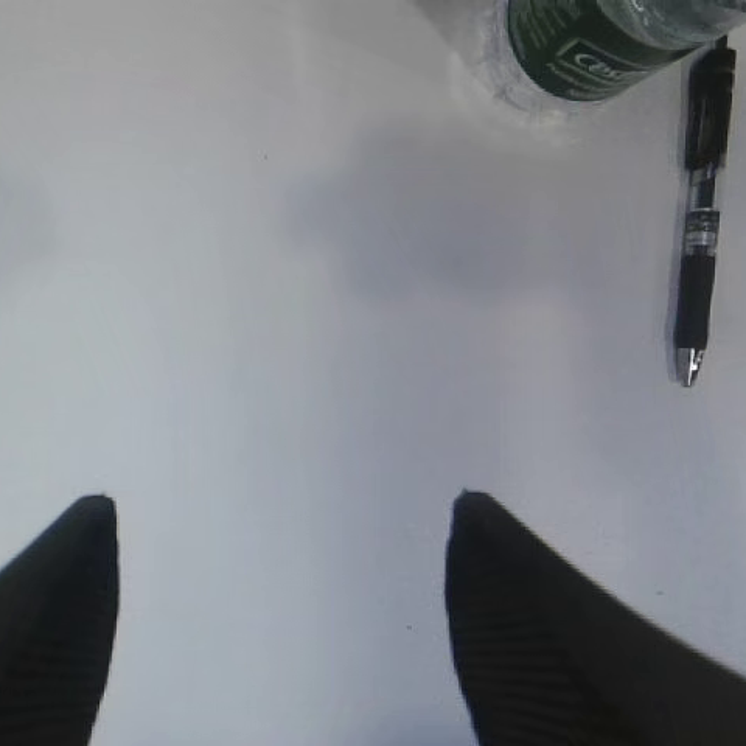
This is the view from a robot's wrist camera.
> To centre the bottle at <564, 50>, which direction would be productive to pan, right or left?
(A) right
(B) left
A
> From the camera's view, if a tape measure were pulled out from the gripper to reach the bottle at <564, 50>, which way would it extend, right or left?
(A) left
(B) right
B
